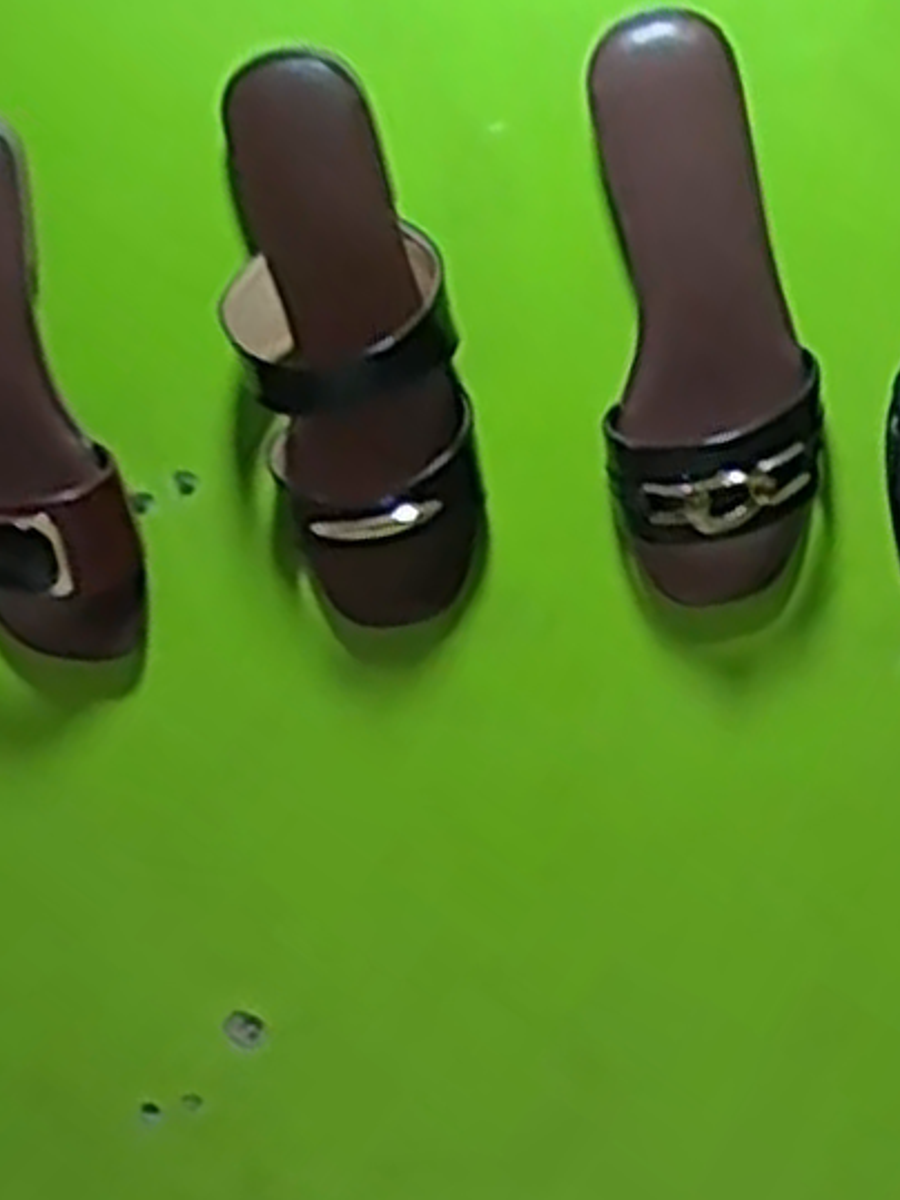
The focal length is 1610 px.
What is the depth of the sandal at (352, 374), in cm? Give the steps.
Edge pixels: (253, 57), (443, 615)
Actual size ~ 24.5 cm
Size in pixels = sqrt((443 - 253)**2 + (615 - 57)**2) = 589 px
Distance from the camera = focal length * actual size / size in pixels = 1610 * 24.5 / 589 = 67.0 cm
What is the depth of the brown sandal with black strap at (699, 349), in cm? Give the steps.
Edge pixels: (692, 10), (718, 609)
Actual size ~ 25.4 cm
Size in pixels = sqrt((718 - 692)**2 + (609 - 10)**2) = 600 px
Distance from the camera = focal length * actual size / size in pixels = 1610 * 25.4 / 600 = 68.2 cm
